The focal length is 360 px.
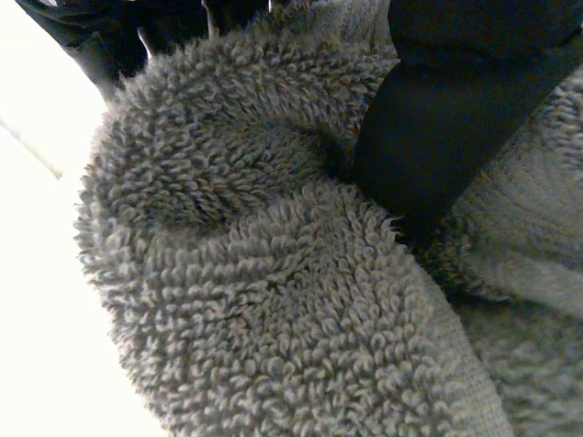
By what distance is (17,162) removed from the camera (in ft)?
1.88

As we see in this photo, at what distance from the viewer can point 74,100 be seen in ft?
2.01

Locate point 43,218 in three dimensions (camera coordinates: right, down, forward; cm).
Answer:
(-36.1, 0.1, 52.1)

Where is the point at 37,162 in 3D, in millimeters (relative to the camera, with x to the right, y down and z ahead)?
(-443, -97, 623)

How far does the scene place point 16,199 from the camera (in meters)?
0.51

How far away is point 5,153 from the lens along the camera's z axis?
552 mm

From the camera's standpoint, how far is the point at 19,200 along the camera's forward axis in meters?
0.51

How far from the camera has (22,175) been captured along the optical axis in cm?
56.0

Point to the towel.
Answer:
[255, 303]

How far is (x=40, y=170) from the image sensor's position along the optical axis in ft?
2.03

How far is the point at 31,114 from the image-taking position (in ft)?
1.98
